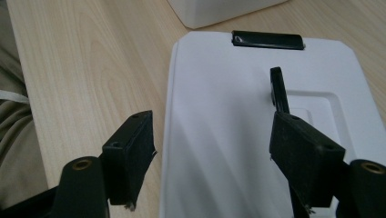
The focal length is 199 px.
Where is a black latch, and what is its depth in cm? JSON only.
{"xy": [267, 40], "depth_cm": 18.3}
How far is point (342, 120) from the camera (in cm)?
16.2
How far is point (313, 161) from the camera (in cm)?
6.9
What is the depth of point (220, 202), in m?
0.133
